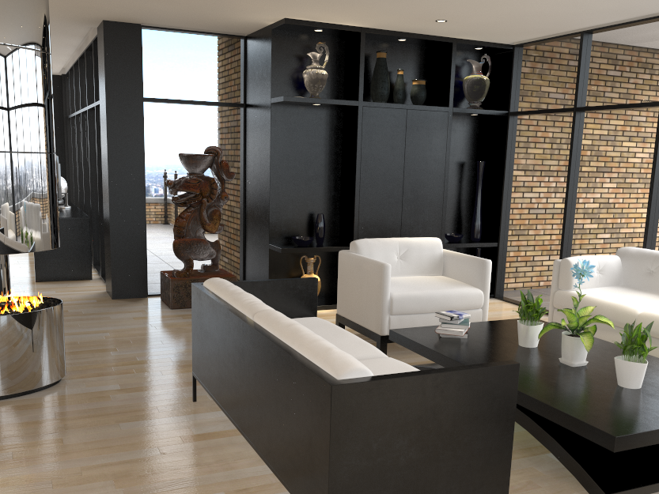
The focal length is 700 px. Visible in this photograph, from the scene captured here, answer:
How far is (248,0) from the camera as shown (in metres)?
5.81

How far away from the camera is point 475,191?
8.01 metres

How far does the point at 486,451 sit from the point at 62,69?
36.5 ft

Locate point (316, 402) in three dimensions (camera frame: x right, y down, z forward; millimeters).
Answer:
(-49, 563, 2488)

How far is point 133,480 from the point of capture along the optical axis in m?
3.21

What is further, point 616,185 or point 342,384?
point 616,185

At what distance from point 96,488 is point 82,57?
767 centimetres

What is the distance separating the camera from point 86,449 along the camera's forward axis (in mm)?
3538

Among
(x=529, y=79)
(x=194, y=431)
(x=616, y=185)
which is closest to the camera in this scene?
(x=194, y=431)

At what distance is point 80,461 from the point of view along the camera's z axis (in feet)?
11.1

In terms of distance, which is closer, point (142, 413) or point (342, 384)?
point (342, 384)

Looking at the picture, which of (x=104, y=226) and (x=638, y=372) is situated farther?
(x=104, y=226)

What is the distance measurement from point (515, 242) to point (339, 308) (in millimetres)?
2650

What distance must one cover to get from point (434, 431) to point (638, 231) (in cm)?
432

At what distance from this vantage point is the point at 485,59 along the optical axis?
783 centimetres

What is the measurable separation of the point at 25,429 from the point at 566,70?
5.74 m

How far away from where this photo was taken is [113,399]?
4.27 meters

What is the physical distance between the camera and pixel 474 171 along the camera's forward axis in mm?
7962

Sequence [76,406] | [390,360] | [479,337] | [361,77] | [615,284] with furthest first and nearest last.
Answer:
[361,77] > [615,284] > [479,337] > [76,406] > [390,360]

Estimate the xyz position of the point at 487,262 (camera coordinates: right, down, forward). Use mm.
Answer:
(1265, 129, 5584)

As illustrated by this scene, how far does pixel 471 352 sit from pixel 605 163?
121 inches

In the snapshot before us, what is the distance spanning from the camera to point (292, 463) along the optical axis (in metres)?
2.72

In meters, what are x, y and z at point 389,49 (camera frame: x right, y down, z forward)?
(0.62, -2.02, 7.33)
